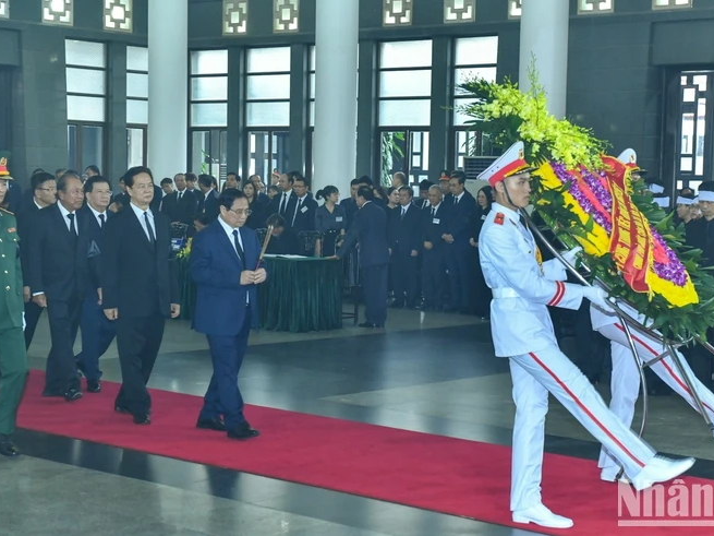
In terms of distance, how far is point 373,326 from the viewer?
15038 millimetres

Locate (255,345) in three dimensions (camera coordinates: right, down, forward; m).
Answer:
(-1.12, 0.86, 13.29)

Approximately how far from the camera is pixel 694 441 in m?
8.57

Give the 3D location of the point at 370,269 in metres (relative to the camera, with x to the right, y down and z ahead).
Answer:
(0.17, 0.01, 15.08)

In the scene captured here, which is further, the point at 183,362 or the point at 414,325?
the point at 414,325

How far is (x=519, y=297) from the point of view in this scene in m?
6.33

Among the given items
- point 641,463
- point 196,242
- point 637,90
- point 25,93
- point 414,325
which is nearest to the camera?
point 641,463

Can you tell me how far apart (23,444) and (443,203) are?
9.66 m

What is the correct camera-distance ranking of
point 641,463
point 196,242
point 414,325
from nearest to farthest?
point 641,463 < point 196,242 < point 414,325

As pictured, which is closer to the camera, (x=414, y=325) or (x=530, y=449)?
(x=530, y=449)

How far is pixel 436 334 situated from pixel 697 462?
22.1 ft

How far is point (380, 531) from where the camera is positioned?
616 centimetres

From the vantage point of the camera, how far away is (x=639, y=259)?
6.46m

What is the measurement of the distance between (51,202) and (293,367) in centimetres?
304

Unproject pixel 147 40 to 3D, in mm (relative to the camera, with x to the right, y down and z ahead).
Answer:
(-4322, -4683, 24750)

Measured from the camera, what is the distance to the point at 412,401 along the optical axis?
10011 millimetres

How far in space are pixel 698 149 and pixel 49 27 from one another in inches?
506

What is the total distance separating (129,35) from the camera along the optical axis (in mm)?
25333

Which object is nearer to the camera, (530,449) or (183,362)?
(530,449)

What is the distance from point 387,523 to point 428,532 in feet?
0.86

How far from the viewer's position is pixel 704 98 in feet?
65.2

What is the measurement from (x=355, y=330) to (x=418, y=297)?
3243mm

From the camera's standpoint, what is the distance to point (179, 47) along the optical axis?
73.1 feet
